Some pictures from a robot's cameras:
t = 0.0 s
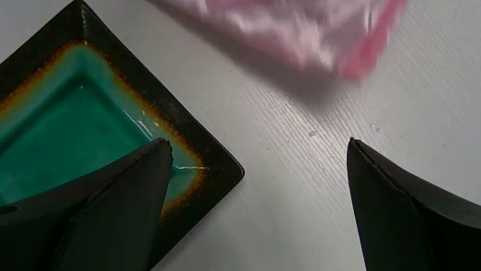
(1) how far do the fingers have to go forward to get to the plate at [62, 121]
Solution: 0.097m
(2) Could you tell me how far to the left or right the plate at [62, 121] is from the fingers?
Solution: 0.171m to the left
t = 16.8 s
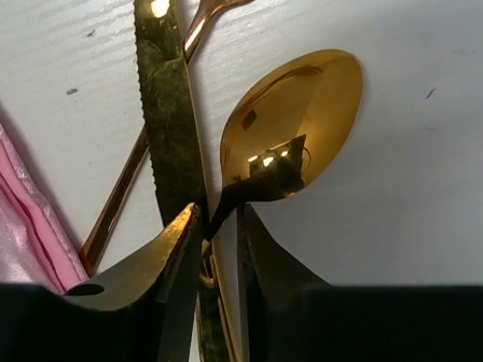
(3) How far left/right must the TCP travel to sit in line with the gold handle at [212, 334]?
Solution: 0.003m to the left
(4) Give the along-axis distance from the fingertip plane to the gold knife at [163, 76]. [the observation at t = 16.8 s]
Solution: 0.028m
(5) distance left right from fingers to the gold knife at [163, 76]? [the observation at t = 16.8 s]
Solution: 0.018m to the left
